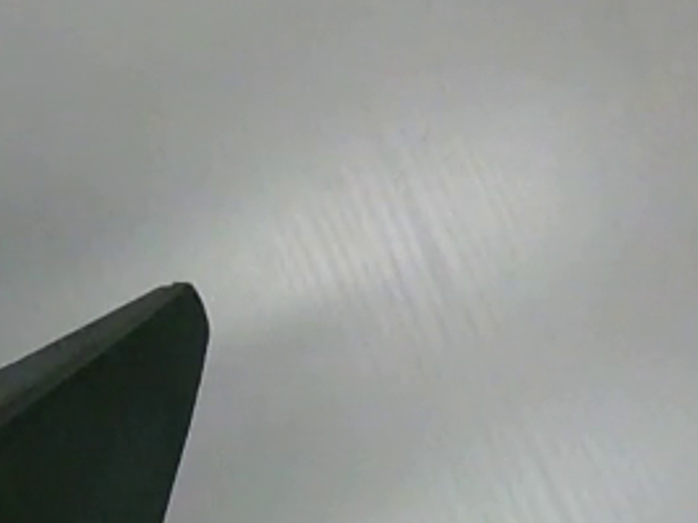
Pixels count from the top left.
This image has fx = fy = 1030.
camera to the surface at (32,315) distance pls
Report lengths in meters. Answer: Roughly 0.341m from the viewpoint.
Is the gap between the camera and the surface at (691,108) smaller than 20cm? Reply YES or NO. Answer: NO.
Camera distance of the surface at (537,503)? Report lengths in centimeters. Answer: I'd estimate 36.7cm.
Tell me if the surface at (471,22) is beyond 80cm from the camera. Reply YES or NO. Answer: NO.
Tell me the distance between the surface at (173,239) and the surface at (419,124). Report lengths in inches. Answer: That's roughly 3.7in.
